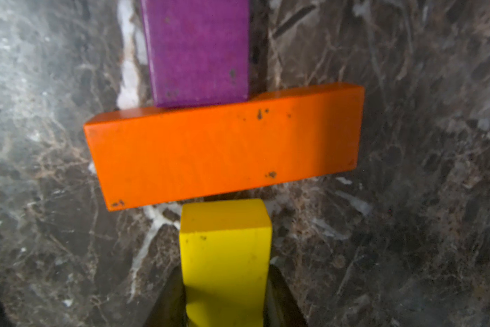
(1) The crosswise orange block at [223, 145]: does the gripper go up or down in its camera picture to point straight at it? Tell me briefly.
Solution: Up in the wrist-cam view.
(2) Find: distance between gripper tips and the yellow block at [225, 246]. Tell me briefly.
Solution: That's about 28 millimeters.
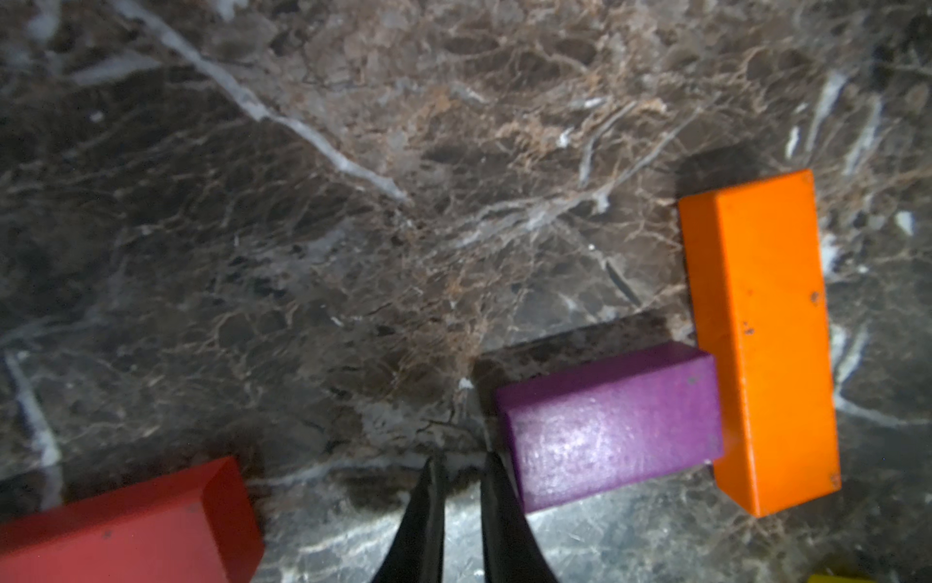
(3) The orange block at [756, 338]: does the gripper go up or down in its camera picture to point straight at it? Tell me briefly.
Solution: Up in the wrist-cam view.
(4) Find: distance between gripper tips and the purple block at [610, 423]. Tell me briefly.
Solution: That's about 44 millimeters.
